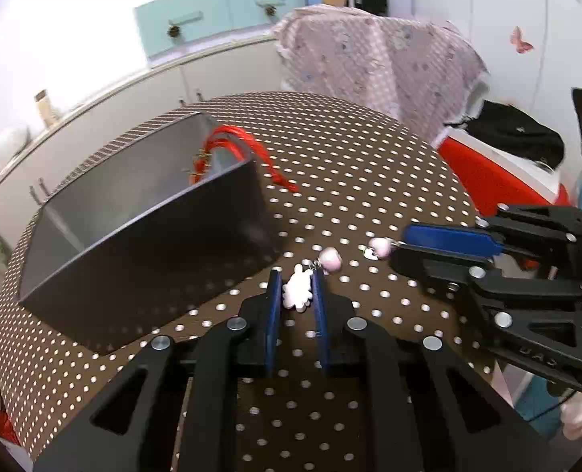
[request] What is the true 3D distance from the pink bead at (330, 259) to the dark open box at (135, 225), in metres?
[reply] Around 0.095 metres
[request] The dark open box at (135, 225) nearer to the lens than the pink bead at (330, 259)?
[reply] Yes
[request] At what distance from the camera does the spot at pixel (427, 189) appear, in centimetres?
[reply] Around 16.2 centimetres
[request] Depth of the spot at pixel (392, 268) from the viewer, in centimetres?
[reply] Around 12.4 centimetres
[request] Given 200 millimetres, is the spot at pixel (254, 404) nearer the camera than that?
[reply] Yes
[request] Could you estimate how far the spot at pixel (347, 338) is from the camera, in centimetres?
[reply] Around 7.6 centimetres
